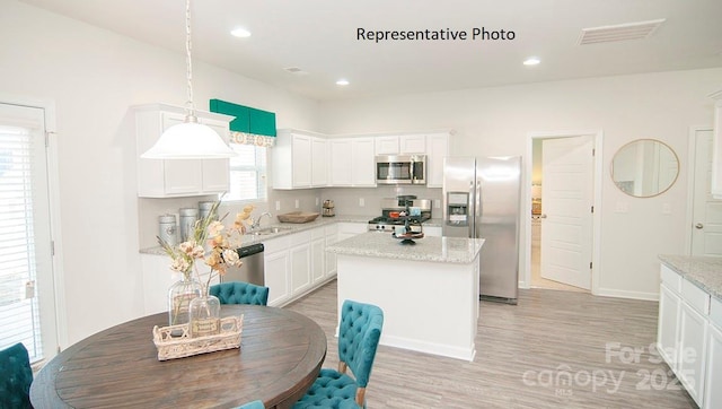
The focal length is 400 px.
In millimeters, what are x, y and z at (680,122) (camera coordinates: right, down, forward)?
(3893, -996, 4848)

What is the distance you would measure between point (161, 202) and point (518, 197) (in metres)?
3.99

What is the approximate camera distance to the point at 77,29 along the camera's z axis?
124 inches

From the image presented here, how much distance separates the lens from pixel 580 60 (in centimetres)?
431

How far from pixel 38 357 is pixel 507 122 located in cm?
566

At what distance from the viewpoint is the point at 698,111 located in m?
4.78

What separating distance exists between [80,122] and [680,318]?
4.76m

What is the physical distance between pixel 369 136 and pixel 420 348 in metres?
3.41

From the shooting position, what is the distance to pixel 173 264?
1.88m

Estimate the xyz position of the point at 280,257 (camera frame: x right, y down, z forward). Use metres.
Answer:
(-0.94, 0.61, 4.66)

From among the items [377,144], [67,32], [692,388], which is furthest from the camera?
[377,144]

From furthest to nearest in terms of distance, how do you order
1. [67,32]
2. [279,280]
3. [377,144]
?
[377,144]
[279,280]
[67,32]

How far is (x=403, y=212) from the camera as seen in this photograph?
5820mm

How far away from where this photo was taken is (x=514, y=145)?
18.3 feet

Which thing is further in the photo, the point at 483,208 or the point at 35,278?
the point at 483,208

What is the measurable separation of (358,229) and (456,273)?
2.67 m

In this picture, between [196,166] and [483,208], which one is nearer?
[196,166]

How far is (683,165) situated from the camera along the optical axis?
4863mm

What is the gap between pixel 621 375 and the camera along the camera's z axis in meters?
3.14

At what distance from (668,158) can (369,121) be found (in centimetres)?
404

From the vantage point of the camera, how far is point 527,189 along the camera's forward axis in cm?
554

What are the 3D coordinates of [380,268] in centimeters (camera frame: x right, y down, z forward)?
(18, 59, 369)

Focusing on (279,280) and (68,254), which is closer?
(68,254)
